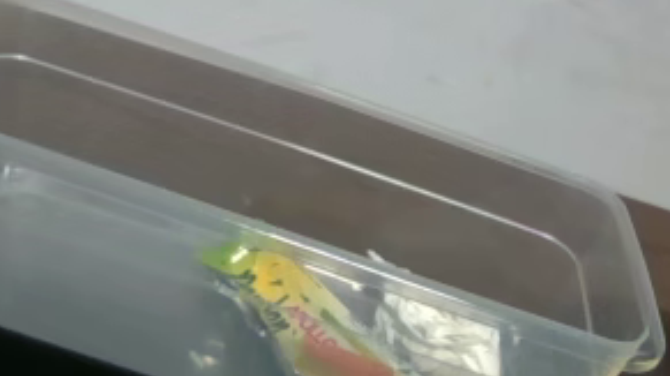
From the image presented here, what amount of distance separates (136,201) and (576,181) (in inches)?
8.14

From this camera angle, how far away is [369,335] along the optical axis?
0.268 meters

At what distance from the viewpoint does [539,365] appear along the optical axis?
262 millimetres

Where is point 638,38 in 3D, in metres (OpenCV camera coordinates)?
(0.223, -0.108, 0.567)

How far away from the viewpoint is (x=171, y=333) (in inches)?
11.37

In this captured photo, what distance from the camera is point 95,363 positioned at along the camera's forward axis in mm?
262

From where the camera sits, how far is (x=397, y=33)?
59.0 cm

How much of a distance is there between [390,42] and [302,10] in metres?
0.071

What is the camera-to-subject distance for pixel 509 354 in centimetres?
26.2

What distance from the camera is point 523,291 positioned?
0.374 m

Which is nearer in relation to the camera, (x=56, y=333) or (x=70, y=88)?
(x=56, y=333)

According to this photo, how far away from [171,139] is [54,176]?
5.32 inches

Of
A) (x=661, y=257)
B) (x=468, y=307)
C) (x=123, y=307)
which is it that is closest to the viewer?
(x=468, y=307)

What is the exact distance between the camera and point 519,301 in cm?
37.6

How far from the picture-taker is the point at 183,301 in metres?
0.280

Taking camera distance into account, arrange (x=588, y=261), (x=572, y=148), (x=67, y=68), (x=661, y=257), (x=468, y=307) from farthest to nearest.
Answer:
1. (x=572, y=148)
2. (x=661, y=257)
3. (x=67, y=68)
4. (x=588, y=261)
5. (x=468, y=307)

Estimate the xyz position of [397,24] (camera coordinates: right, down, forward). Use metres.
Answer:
(0.047, -0.122, 0.586)

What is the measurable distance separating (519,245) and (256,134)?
0.141 metres

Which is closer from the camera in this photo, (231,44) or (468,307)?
(468,307)

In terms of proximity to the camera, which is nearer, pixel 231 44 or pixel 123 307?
pixel 123 307

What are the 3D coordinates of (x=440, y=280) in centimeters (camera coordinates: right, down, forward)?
(5.6, 4.9, 39.3)

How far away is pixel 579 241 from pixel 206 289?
179 mm

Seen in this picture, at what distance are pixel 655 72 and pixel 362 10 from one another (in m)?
0.224
